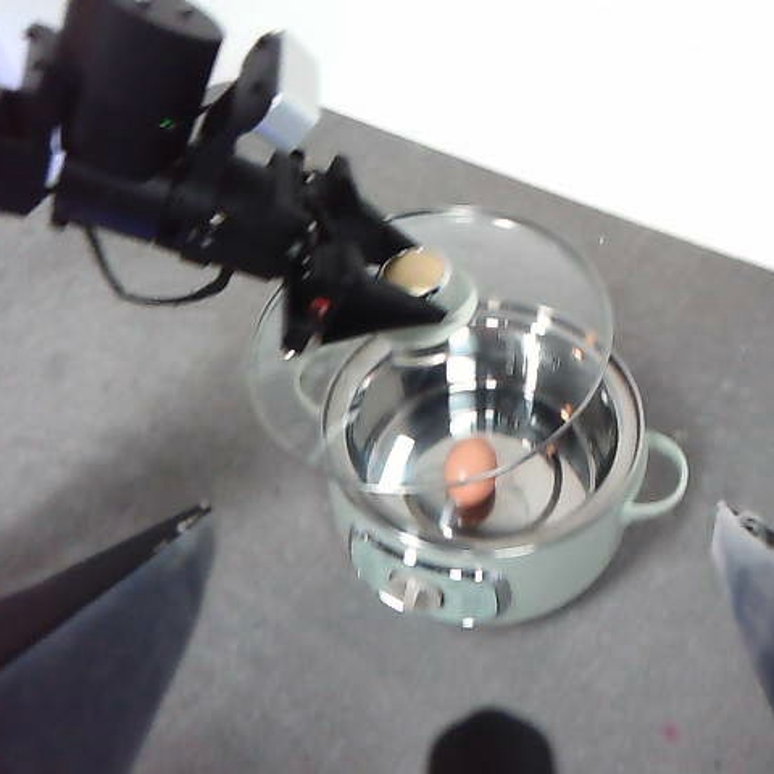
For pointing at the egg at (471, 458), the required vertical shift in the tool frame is down.
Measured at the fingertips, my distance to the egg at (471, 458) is 43.4cm.
